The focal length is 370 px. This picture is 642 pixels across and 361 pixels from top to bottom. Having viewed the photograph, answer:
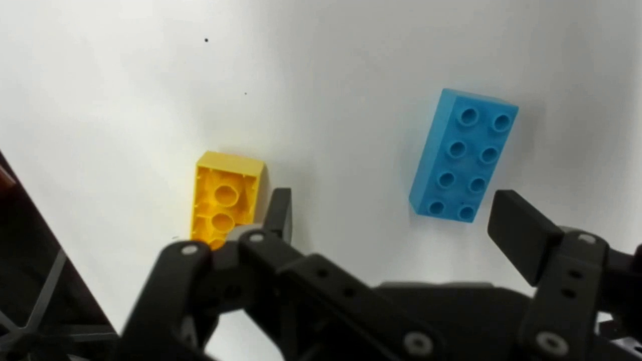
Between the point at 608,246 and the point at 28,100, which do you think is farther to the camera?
the point at 28,100

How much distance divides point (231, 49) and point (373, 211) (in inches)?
4.56

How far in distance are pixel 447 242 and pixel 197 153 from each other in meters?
0.15

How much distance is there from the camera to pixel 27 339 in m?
1.10

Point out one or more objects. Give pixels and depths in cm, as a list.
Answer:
- yellow block (227, 196): 19.0 cm
- blue block (464, 160): 17.7 cm

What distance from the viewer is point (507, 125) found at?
0.17m

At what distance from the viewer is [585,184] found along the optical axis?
8.22 inches

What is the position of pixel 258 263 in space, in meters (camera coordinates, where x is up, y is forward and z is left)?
(-0.023, 0.103, 0.018)

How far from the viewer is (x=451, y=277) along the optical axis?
0.771 feet

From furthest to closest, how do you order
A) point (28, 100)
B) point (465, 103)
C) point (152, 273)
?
point (28, 100) > point (465, 103) > point (152, 273)

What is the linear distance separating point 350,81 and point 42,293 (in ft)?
4.23

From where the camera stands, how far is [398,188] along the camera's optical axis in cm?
20.9

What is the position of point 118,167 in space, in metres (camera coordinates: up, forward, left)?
(0.008, 0.204, 0.113)

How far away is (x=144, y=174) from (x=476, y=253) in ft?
0.66

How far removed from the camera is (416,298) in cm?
9.0

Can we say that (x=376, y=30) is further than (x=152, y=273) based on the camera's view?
Yes

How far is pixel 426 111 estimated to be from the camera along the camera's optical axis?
191 mm

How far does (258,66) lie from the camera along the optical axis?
0.18m
